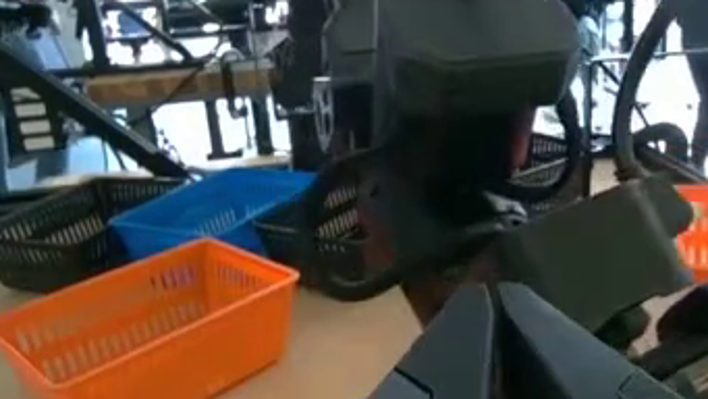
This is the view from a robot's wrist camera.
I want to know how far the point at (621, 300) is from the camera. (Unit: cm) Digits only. 16.3
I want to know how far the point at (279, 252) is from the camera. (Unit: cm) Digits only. 54.5
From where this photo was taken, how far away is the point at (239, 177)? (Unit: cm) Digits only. 64.8
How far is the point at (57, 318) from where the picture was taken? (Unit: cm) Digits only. 44.4
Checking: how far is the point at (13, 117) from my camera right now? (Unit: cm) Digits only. 79.0
